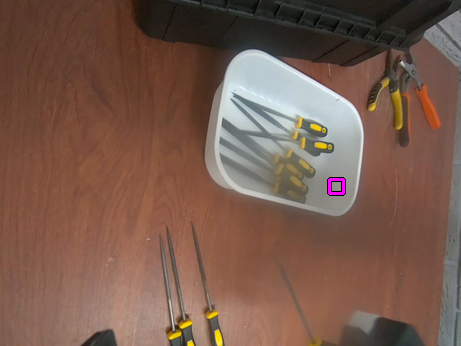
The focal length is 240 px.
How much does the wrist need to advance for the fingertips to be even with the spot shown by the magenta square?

Looks like 299 mm.

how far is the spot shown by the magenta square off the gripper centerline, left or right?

Approximately 174 mm right.

